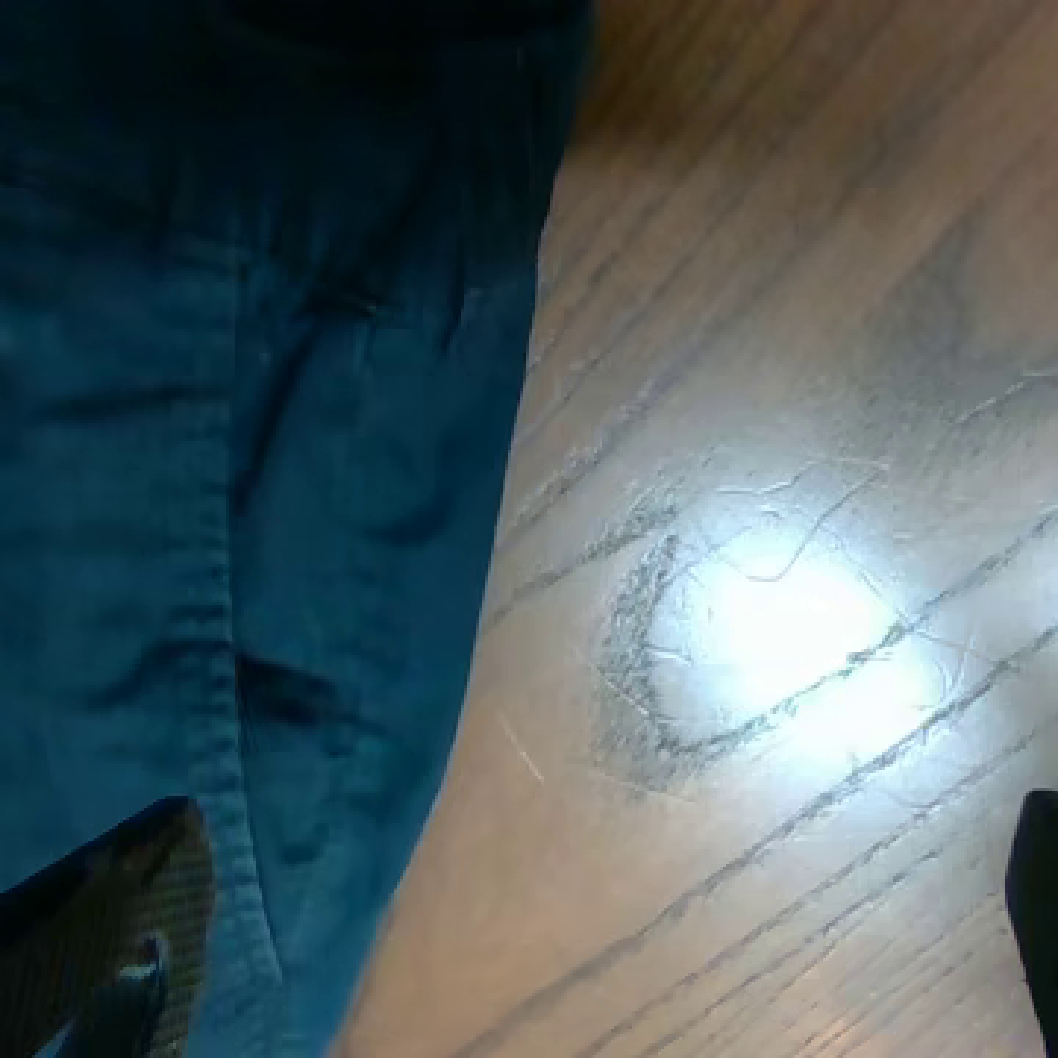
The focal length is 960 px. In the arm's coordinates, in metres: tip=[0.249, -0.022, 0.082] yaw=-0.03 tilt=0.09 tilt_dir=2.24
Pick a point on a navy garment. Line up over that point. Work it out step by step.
Navy garment: pixel (104, 239)
Where the gripper would land: (634, 529)
Offset right in the picture ≈ -0.096 m
Offset up in the picture ≈ 0.054 m
Picture right, in the arm's axes = (cos(yaw), sin(yaw)) = (cos(-0.03), sin(-0.03)) = (1.000, -0.030)
Picture up, in the arm's axes = (-sin(yaw), cos(yaw)) = (0.030, 1.000)
Move = offset right × picture right + offset up × picture up = -0.096 × (1.000, -0.030) + 0.054 × (0.030, 1.000) = (-0.094, 0.057) m
Target = tip + move = (0.249, -0.022) + (-0.094, 0.057) = (0.155, 0.035) m
Length of the move = √((-0.094)² + 0.057²) = 0.110 m
Lined up to begin with (within 0.02 m)? 0.110 ≥ 0.02, so no
